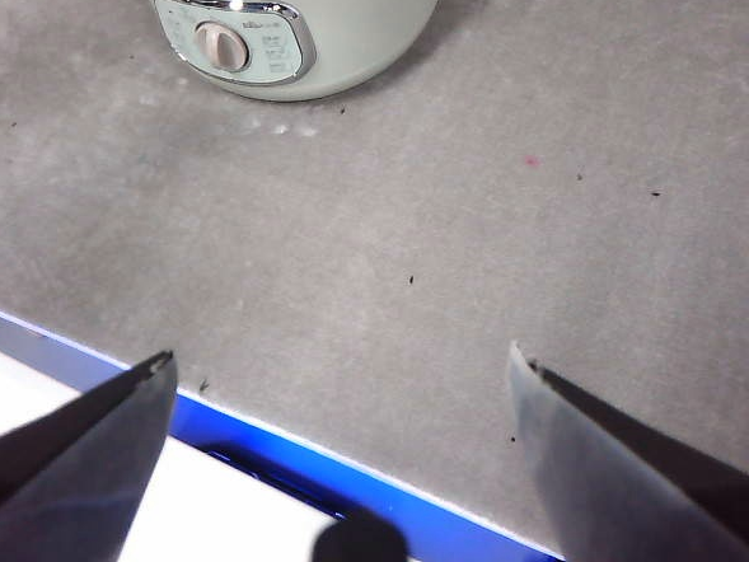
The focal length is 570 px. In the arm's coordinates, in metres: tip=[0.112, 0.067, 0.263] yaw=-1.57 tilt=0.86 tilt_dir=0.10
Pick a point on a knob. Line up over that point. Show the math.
Knob: at (224, 47)
Where the gripper would land: (395, 501)
Offset right in the picture ≈ -0.110 m
Offset up in the picture ≈ 0.286 m
Picture right, in the arm's axes = (cos(yaw), sin(yaw)) = (cos(-1.57), sin(-1.57)) = (0.001, -1.000)
Picture up, in the arm's axes = (-sin(yaw), cos(yaw)) = (1.000, 0.001)
Move = offset right × picture right + offset up × picture up = -0.110 × (0.001, -1.000) + 0.286 × (1.000, 0.001) = (0.286, 0.110) m
Goal = tip + move = (0.112, 0.067) + (0.286, 0.110) = (0.398, 0.177) m
Length of the move = √(0.286² + 0.110²) = 0.306 m
Lined up before the move (within 0.02 m)? 0.306 ≥ 0.02, so no
